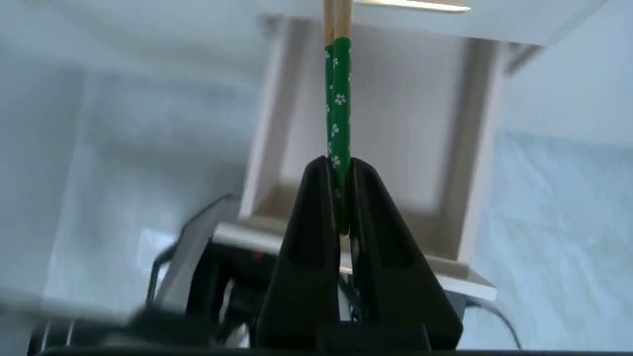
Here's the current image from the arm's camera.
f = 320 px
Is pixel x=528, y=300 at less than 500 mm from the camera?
No
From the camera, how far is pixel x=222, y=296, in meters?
That's 0.84 m.
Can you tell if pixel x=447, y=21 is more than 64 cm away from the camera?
No
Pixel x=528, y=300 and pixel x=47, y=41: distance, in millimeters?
1497 mm or so.
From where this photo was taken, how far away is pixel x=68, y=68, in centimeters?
That's 107 cm.
